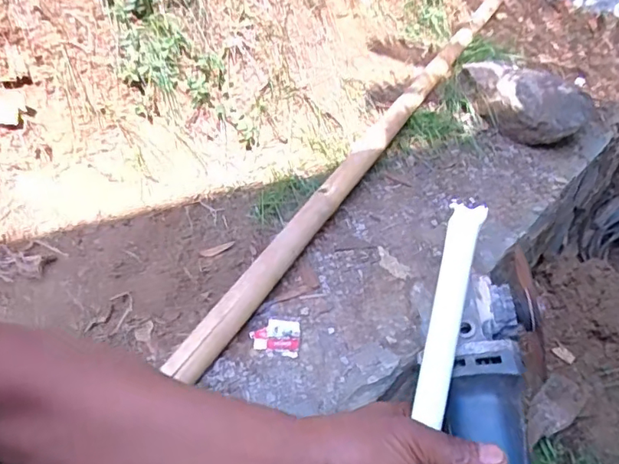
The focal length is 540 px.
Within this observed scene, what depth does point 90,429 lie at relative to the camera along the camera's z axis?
0.32 meters

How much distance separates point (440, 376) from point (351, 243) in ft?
2.41

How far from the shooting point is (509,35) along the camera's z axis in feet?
5.51

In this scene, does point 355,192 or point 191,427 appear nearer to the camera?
point 191,427

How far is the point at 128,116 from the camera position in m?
1.06

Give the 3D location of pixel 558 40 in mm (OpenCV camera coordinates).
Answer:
(809, -625, 1750)

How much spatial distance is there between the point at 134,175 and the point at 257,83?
14.05 inches

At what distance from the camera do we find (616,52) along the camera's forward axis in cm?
171.7

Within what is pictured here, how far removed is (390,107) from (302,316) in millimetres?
591

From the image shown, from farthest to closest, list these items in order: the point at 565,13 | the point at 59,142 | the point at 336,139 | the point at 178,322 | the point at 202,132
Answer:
the point at 565,13 > the point at 336,139 > the point at 202,132 > the point at 59,142 > the point at 178,322

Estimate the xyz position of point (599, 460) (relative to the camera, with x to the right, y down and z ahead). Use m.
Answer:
(0.661, 0.521, 1.226)

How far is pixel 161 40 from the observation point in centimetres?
105.0

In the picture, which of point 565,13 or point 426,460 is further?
point 565,13

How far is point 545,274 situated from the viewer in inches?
57.16

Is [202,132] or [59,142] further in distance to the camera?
[202,132]

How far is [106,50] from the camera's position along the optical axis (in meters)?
1.01

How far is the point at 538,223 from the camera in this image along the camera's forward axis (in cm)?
118.7

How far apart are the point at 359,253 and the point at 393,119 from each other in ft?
1.26

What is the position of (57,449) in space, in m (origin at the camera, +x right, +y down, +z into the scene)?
(-0.151, 0.130, 0.321)

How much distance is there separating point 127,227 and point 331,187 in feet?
1.32

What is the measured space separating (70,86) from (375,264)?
665mm

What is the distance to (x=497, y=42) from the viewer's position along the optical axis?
1591 mm

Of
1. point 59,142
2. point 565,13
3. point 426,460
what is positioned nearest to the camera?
point 426,460
